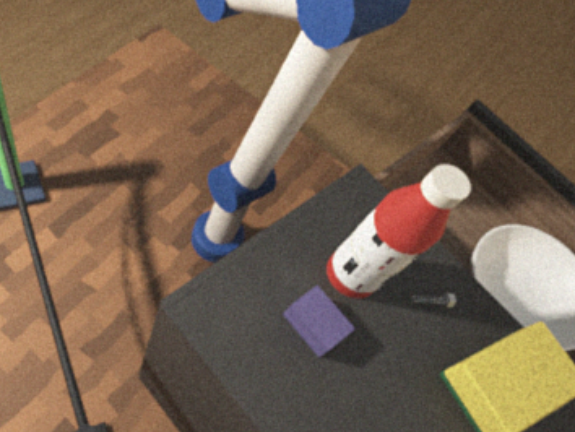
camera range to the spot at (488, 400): 46.5 cm
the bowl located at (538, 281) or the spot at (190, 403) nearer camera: The spot at (190, 403)
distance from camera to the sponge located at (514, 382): 48.3 cm
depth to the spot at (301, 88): 50.3 cm
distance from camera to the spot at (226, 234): 75.7 cm
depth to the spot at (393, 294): 53.4 cm
